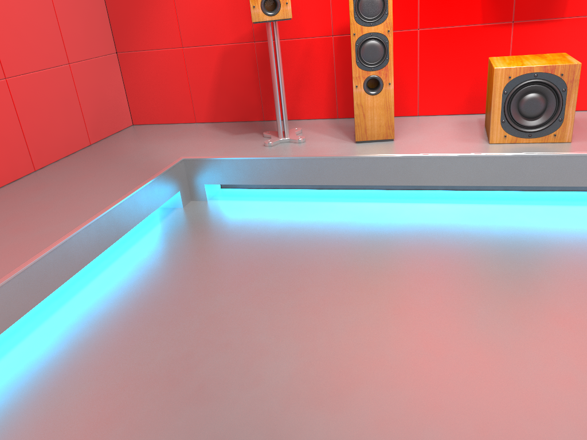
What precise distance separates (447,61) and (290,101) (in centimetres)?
98

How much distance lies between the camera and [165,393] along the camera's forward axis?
1460 mm

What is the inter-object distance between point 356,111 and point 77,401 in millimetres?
1850

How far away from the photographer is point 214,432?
4.30 feet

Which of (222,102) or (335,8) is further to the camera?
(222,102)

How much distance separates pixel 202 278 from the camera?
2.04m

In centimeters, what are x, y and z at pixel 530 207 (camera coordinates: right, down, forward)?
(110, -6, 236)

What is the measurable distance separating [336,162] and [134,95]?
5.85 feet

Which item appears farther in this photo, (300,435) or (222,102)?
(222,102)

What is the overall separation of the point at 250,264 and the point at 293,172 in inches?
26.9

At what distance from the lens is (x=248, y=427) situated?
131cm

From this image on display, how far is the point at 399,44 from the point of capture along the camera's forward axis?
2.96m

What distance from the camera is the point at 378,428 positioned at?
1271mm

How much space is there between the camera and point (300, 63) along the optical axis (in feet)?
10.4

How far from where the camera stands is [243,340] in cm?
165

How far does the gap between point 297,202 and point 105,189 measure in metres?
0.95

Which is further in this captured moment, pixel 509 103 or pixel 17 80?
pixel 17 80

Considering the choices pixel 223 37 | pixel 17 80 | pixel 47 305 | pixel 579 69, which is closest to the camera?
pixel 47 305

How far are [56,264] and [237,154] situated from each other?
3.78 feet

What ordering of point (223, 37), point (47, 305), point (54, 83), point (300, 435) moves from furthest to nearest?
point (223, 37)
point (54, 83)
point (47, 305)
point (300, 435)

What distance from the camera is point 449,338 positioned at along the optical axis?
1560 millimetres

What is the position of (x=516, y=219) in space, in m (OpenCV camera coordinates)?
(0.99, 0.00, 2.26)

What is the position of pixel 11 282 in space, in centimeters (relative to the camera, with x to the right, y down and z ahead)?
(-93, 21, 167)
